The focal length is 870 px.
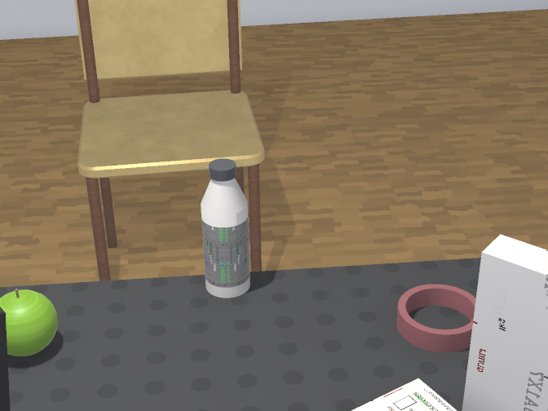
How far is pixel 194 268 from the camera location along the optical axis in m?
2.473

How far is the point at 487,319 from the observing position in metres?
0.784

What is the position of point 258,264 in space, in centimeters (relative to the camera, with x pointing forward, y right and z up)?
(221.9, -3.8, -15.0)

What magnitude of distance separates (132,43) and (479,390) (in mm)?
1682

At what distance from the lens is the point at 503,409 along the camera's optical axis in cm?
81.5

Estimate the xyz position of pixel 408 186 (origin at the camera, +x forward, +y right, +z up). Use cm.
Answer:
(287.7, 44.5, 6.3)

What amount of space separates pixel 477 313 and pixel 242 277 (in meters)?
0.318

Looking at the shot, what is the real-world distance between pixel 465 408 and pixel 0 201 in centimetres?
225.5

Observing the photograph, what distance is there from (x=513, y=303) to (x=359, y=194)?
2079mm

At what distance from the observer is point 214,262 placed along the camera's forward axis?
1.001 meters

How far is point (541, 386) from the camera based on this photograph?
0.776 meters

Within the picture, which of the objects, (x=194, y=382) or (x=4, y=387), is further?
(x=194, y=382)

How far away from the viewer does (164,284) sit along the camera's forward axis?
1049 millimetres

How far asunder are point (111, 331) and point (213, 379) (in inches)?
5.64

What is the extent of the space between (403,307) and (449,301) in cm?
6.7

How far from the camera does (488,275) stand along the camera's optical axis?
0.764 m

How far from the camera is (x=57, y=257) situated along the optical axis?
8.313 ft

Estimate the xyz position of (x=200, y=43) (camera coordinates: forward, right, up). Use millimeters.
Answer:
(2318, -195, 429)

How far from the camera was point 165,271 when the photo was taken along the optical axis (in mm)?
2460
